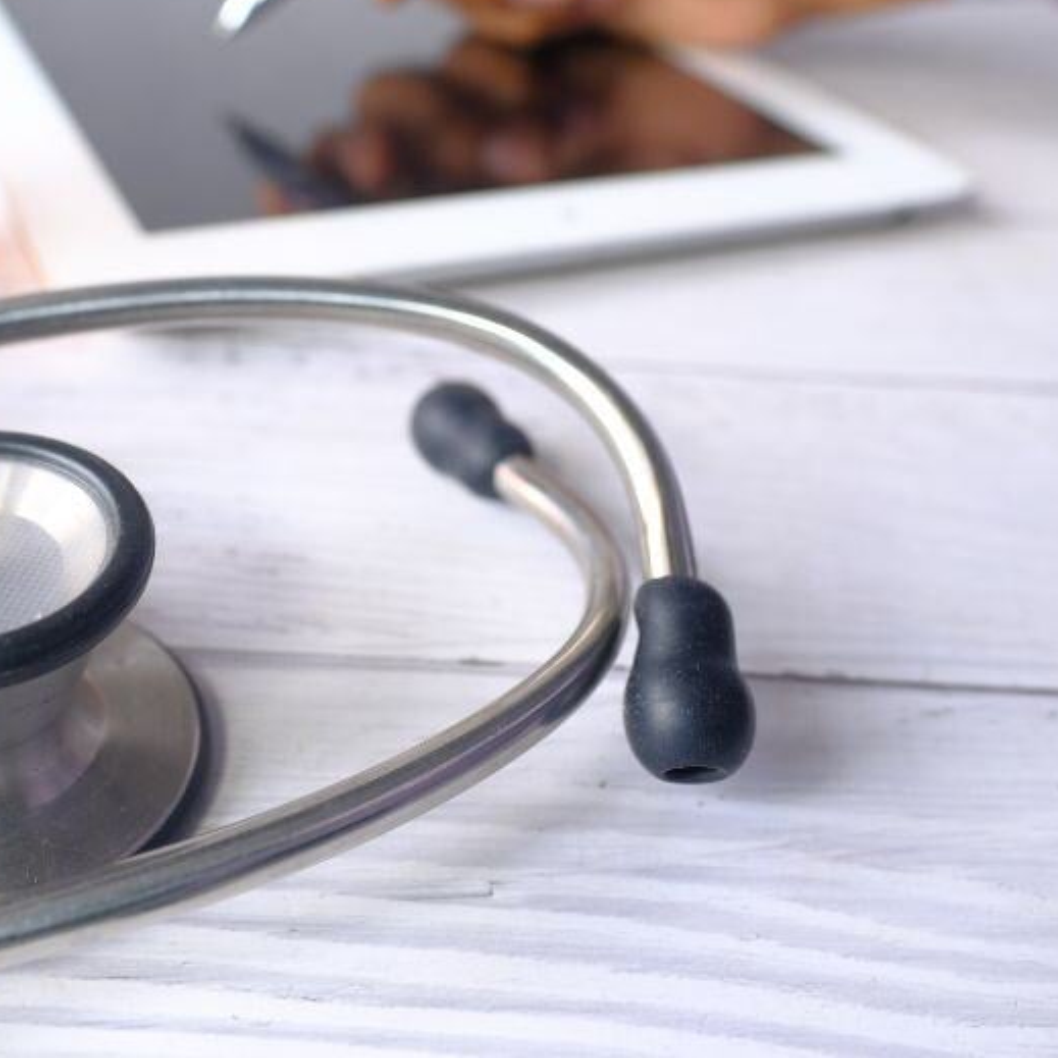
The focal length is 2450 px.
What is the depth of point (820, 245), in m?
0.405
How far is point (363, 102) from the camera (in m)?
0.437
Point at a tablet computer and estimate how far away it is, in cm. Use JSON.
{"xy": [357, 121], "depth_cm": 42.7}
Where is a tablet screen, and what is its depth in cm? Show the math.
Location: (333, 86)
Edges: (21, 37), (810, 147)
Apparent span = sqrt((810 - 21)^2 + (147 - 37)^2) = 797 px
Real span: about 14.3 cm
Depth = focal length * real span / apparent span = 2450 * 14.3 / 797 = 44.0 cm
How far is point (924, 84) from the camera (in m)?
0.476
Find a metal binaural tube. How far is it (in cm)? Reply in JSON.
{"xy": [290, 304], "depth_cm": 32.6}
